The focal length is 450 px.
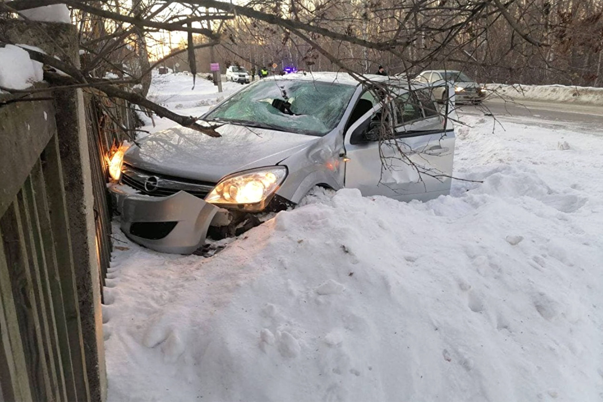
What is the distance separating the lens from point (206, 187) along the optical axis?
3.70m

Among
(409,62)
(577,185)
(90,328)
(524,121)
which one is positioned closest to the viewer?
(90,328)

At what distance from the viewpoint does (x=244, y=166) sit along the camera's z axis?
3.75m

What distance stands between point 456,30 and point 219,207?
222 cm

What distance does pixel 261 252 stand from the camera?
11.1 feet

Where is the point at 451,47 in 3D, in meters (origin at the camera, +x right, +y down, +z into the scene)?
(1.09, -1.12, 3.31)

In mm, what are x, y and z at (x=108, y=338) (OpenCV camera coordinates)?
(-1152, 818, 2707)

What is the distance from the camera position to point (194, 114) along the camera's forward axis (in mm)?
13430

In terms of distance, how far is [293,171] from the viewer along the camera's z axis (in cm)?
392

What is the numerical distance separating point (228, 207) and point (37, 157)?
7.59ft

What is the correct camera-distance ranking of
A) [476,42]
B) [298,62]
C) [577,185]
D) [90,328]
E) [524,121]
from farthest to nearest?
[524,121]
[577,185]
[298,62]
[476,42]
[90,328]

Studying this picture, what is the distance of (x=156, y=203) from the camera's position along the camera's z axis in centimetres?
366

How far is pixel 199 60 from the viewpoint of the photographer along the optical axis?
222 centimetres

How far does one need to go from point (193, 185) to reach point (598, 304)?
347 centimetres

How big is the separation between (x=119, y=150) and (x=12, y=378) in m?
3.85

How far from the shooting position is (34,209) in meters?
1.39

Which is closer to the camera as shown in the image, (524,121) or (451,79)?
(451,79)

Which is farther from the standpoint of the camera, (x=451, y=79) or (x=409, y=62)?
(x=451, y=79)

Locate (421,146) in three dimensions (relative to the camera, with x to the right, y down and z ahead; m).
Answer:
(1.40, -0.63, 5.31)

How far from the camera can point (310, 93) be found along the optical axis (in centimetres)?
506

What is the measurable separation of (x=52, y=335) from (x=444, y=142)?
193 inches

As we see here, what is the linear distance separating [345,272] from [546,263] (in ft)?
6.61

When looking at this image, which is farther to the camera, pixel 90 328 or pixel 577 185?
pixel 577 185
